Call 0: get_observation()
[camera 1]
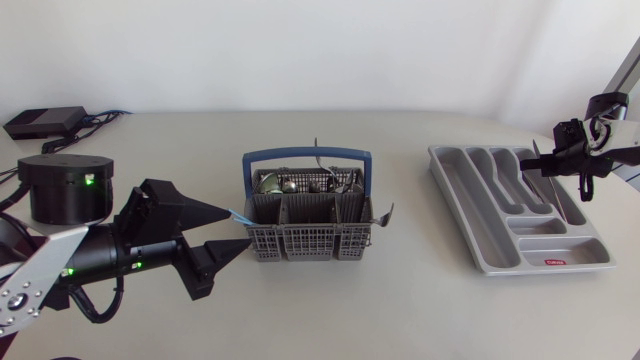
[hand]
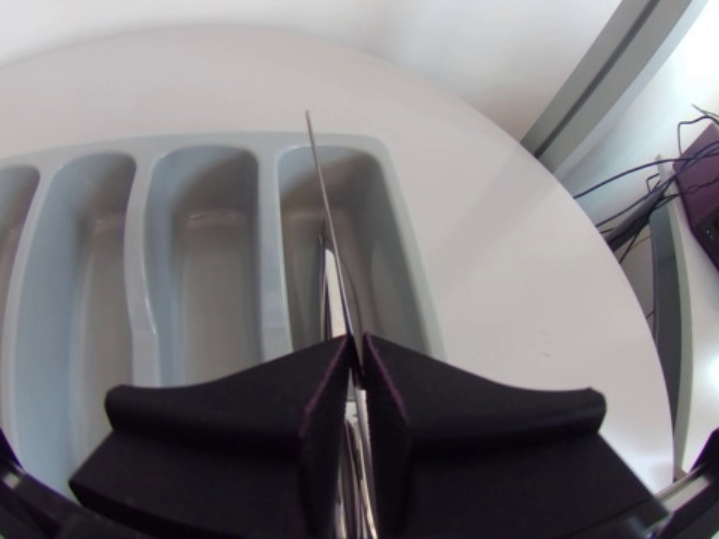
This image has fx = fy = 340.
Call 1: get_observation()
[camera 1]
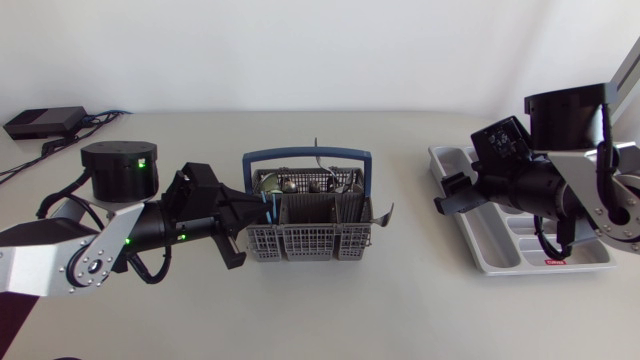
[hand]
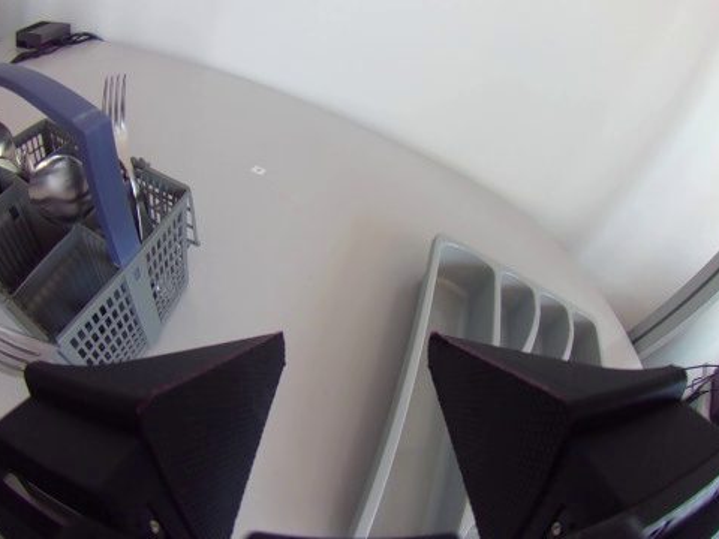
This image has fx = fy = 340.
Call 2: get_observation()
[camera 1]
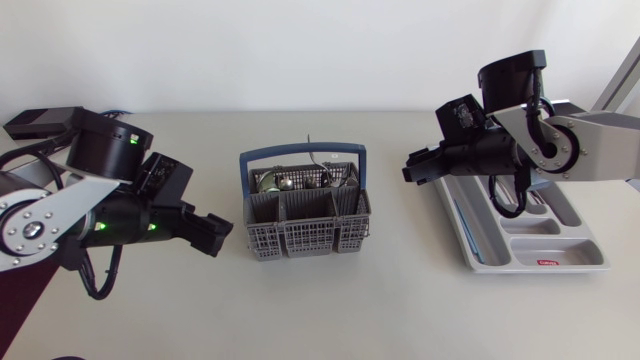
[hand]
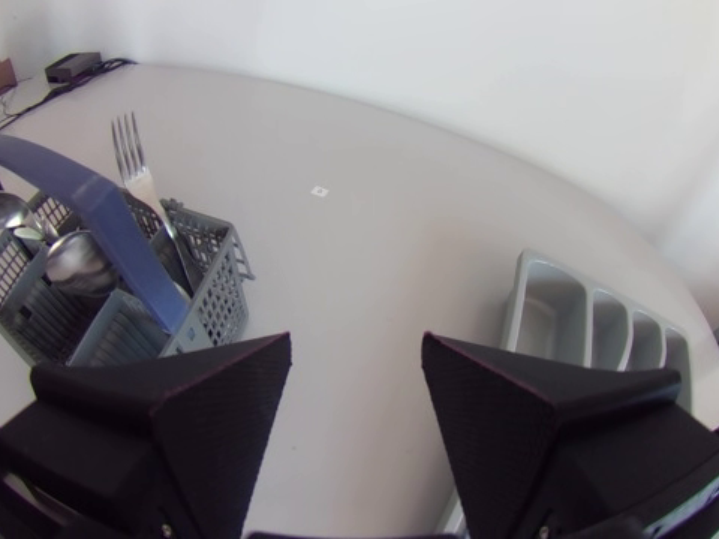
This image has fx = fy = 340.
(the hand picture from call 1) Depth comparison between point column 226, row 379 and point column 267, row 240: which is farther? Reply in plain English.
Of the pair point column 226, row 379 and point column 267, row 240, the one farther out is point column 267, row 240.
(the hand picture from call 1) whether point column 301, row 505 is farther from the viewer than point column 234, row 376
Yes.
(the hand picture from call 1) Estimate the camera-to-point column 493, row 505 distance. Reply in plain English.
The camera is separated from point column 493, row 505 by 2.6 inches.
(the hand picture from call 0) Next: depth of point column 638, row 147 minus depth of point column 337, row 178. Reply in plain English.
The depth of point column 638, row 147 exceeds that of point column 337, row 178 by 19.4 inches.
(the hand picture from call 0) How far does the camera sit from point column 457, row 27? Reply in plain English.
Point column 457, row 27 appears at a camera distance of 15.8 inches.
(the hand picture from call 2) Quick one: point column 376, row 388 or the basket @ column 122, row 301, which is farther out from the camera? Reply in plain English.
Of the pair the basket @ column 122, row 301 and point column 376, row 388, the one farther out is point column 376, row 388.
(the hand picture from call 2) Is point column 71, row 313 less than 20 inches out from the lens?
Yes.
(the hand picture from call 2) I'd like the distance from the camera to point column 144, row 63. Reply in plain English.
Point column 144, row 63 is at a depth of 26.1 inches.
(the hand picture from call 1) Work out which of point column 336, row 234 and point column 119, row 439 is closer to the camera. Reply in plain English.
Of point column 336, row 234 and point column 119, row 439, the one in front from the camera's view is point column 119, row 439.
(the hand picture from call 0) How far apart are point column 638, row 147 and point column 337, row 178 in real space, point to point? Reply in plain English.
Going straight from point column 638, row 147 to point column 337, row 178 covers 39.0 inches.
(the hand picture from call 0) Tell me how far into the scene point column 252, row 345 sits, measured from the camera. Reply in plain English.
The depth of point column 252, row 345 is 6.5 inches.
